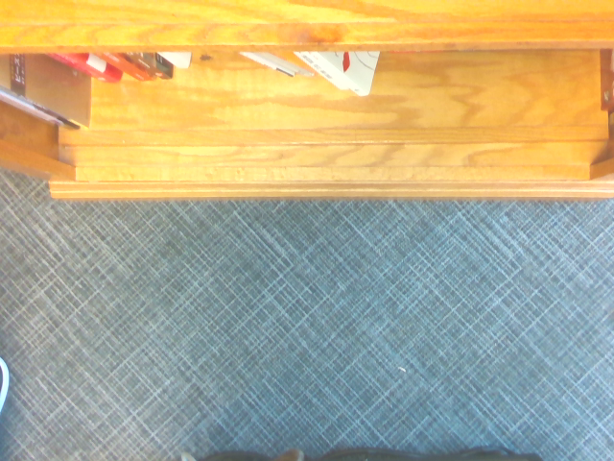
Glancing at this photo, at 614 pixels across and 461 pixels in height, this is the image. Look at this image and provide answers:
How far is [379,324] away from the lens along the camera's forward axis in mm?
1130

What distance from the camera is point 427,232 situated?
44.63 inches

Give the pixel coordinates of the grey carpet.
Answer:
(307, 327)

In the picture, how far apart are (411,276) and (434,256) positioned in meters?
0.058

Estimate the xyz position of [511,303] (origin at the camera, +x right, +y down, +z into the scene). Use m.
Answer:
(0.392, 0.151, 1.128)

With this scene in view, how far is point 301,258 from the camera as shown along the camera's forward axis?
1.137m

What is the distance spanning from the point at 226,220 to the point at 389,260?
329mm

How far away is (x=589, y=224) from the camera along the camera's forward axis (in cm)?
112.9

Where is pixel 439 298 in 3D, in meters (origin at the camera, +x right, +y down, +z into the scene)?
(0.255, 0.142, 1.130)

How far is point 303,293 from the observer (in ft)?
3.722

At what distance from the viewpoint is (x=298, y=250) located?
113.7 centimetres

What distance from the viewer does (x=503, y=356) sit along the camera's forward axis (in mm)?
1125

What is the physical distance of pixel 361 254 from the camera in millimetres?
1135

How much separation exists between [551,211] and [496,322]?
238mm

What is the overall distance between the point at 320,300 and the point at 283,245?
0.129 metres
